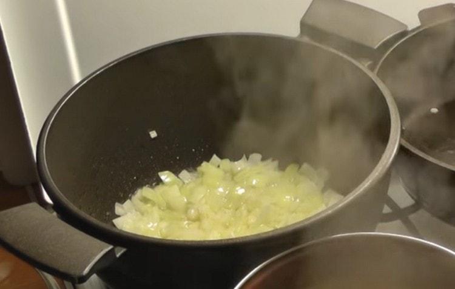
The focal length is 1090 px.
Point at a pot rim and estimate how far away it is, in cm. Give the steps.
Location: (136, 239)
Endpoints: (48, 190), (397, 132)
Size in pixels = √((397 - 48)² + (190 - 132)²) = 354 px
Physical size ≈ 24.0 cm
Distance from the camera = focal length × physical size / size in pixels = 1090 × 24.0 / 354 = 73.9 cm
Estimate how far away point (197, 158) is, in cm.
95.8
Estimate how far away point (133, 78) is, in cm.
89.4
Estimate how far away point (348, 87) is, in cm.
85.5
